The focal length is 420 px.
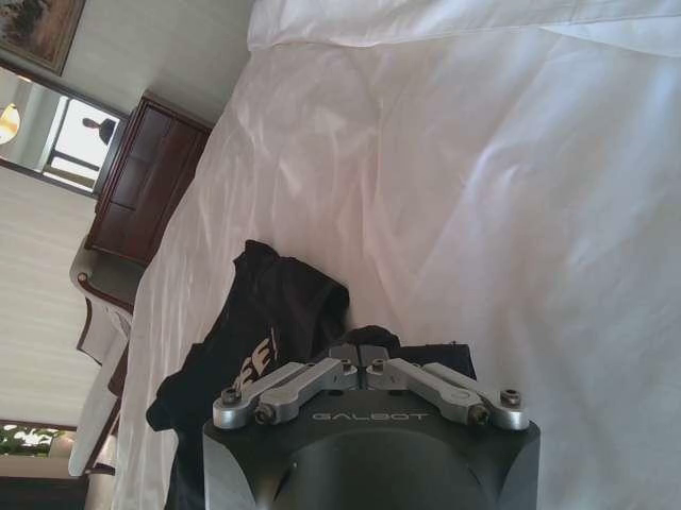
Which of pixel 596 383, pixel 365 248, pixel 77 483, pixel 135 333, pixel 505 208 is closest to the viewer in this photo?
pixel 596 383

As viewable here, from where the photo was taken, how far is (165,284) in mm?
1249

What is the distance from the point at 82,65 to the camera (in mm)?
2831

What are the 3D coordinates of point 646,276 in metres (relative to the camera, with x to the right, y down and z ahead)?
(0.173, 0.010, 0.230)

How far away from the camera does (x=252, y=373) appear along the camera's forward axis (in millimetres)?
569

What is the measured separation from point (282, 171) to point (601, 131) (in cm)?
53.4

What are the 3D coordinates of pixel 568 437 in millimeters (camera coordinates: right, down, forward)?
(135, 104, 239)

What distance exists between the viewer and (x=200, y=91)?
10.344 feet

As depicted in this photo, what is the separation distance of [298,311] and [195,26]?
3162 mm

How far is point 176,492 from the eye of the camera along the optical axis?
0.638 m

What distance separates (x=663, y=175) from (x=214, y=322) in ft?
2.259

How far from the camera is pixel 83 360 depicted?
374.5 centimetres

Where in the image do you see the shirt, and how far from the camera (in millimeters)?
(267, 320), 597 millimeters

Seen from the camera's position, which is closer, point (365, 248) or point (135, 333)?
point (365, 248)

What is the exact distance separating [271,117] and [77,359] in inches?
149.62

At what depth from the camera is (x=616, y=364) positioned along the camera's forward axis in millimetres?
230

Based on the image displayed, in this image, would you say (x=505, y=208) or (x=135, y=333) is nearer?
(x=505, y=208)

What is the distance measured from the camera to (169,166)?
2.868 metres
